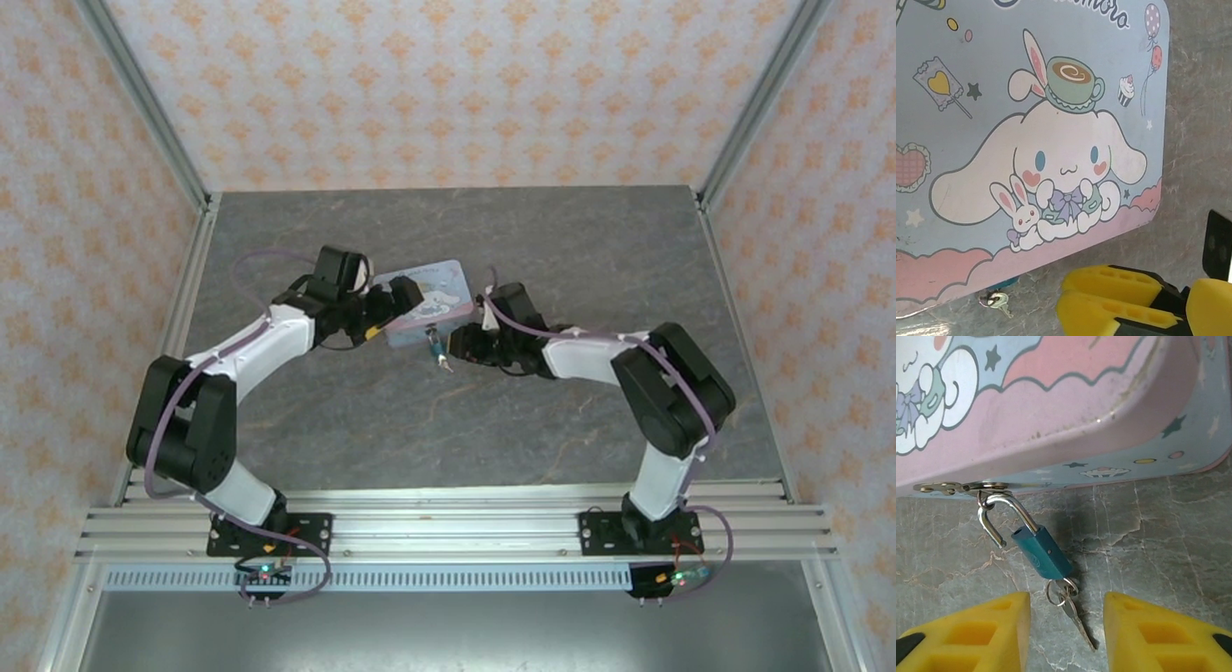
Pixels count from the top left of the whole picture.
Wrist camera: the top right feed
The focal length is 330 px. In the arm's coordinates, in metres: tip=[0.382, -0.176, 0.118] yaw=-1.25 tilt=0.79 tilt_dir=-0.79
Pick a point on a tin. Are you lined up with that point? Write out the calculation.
Tin: at (990, 122)
Where the gripper would land, going straight down: (966, 263)
Error right in the image ≈ 0.012 m
Error up in the image ≈ 0.050 m
Image right, in the arm's axes = (cos(yaw), sin(yaw)) = (cos(-1.25), sin(-1.25)) = (0.315, -0.949)
Image up, in the arm's axes = (-sin(yaw), cos(yaw)) = (0.949, 0.315)
Move = error right * image right + error up * image up = 0.012 * (0.315, -0.949) + 0.050 * (0.949, 0.315) = (0.051, 0.004) m
Goal = tip + move = (0.382, -0.176) + (0.051, 0.004) = (0.433, -0.172) m
Length of the move = sqrt(0.051^2 + 0.004^2) = 0.051 m
Lined up (within 0.02 m)? 0.051 >= 0.02, so no
